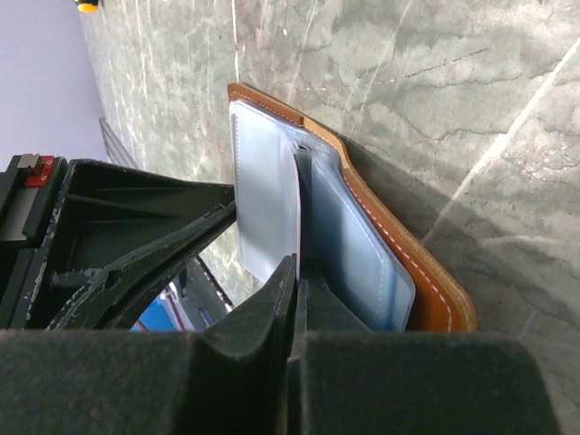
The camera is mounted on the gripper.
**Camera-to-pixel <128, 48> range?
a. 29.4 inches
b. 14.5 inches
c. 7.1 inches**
b

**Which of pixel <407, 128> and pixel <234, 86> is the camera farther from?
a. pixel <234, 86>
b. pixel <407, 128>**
a

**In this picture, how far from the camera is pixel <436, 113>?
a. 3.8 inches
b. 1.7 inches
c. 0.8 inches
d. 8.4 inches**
a

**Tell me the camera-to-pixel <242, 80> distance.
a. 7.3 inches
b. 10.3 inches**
a

